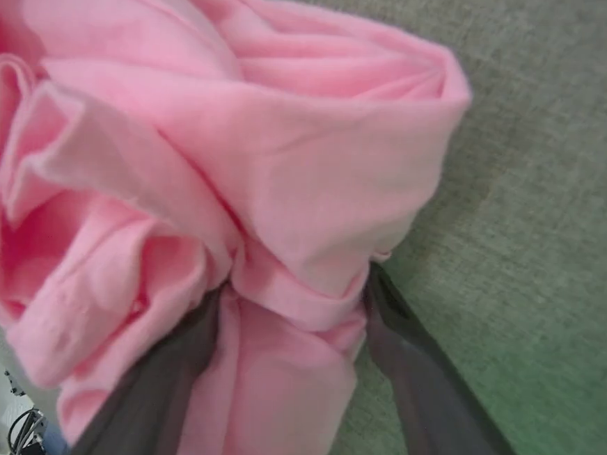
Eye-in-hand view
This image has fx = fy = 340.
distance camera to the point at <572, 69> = 3.0 inches
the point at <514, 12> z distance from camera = 3.1 inches
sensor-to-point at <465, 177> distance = 3.3 inches
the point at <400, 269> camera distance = 3.6 inches
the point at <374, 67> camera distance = 3.0 inches
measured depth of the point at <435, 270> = 3.5 inches
